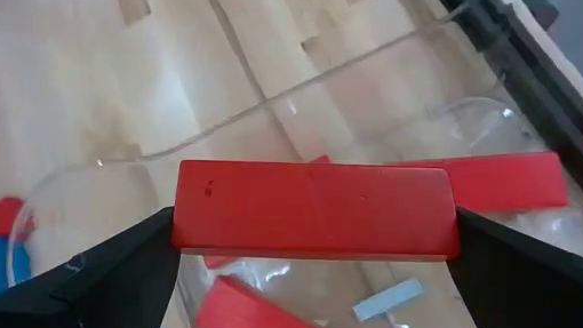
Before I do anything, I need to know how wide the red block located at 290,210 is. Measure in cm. roughly 2.4 cm
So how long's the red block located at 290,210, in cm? roughly 7.2 cm
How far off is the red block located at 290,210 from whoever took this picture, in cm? roughly 9.5 cm
